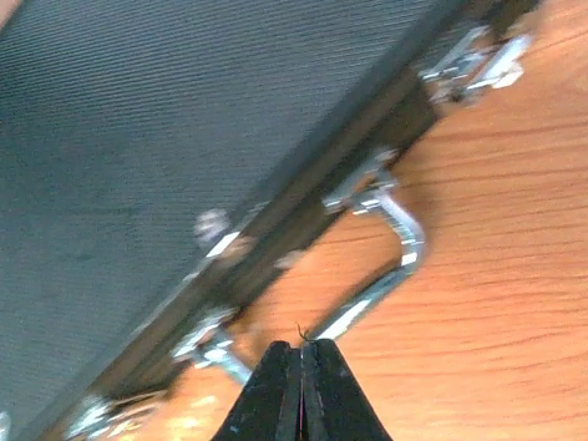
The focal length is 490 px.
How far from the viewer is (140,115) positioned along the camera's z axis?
8.23 inches

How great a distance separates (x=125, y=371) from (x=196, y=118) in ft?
0.35

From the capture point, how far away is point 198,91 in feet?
0.65

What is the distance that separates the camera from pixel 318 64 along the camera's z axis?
174 millimetres

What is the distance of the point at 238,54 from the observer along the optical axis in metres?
0.19

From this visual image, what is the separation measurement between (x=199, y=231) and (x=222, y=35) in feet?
0.27

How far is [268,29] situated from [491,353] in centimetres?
15.1

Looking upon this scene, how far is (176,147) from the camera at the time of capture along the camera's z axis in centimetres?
19.7

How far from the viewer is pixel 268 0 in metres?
0.19

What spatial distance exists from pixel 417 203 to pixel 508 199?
1.42 inches

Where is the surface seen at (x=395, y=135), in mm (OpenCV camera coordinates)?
(39, -33, 186)

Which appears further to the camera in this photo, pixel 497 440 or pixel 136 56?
pixel 136 56

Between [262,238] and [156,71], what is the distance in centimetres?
9.0

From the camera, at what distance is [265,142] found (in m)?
0.18

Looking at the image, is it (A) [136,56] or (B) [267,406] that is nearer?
(B) [267,406]

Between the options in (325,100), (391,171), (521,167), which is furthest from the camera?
(391,171)

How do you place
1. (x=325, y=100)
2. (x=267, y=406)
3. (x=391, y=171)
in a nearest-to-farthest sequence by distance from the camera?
(x=267, y=406) < (x=325, y=100) < (x=391, y=171)

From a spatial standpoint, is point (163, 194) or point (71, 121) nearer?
point (163, 194)

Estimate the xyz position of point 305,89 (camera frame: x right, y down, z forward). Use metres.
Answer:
(0.004, -0.048, 0.175)

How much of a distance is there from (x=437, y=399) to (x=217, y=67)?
0.16 metres

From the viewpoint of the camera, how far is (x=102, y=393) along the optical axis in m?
0.20

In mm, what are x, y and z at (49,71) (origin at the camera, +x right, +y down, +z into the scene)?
(-125, -76, 243)

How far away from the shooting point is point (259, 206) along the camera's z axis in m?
0.17
